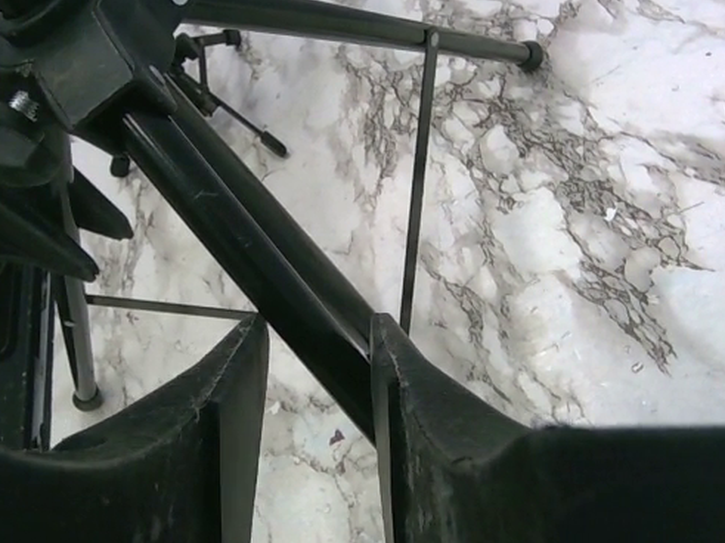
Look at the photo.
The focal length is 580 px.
Report the depth value at pixel (458,45). Report lengths in metres. Number only.
=> 0.292
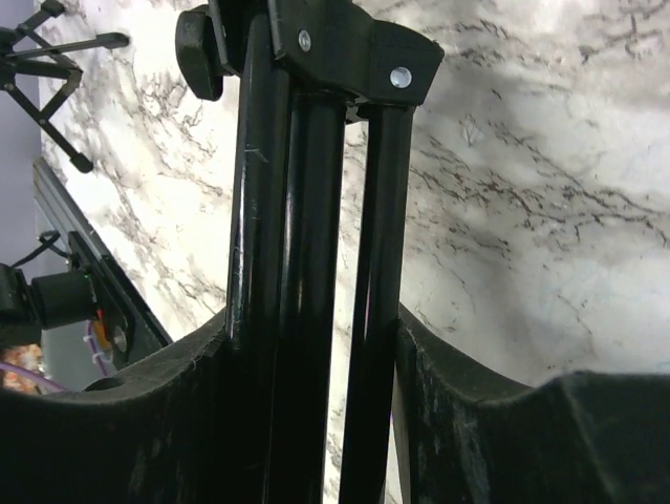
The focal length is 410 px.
Report the depth value at pixel (145,235). Report lengths in metres. Number only.
=> 0.388
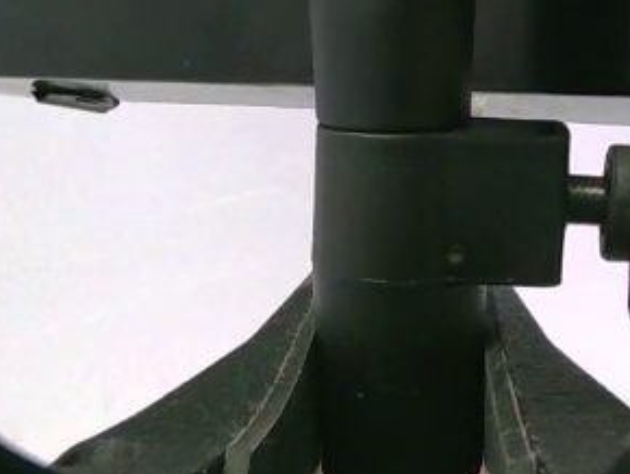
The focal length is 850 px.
Report the depth value at pixel (422,420). Report lengths in metres. Number only.
=> 0.110
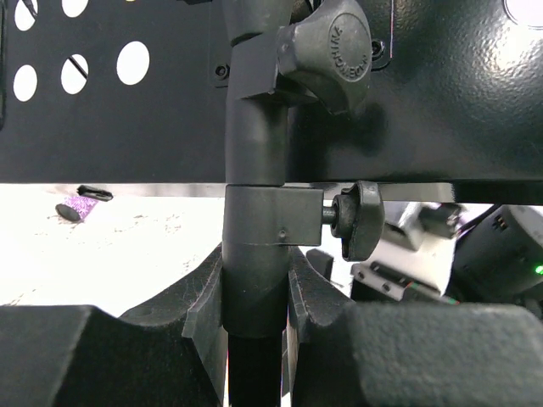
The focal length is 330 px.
Report the depth value at pixel (221,34). Report lengths in metres. Number only.
=> 0.146
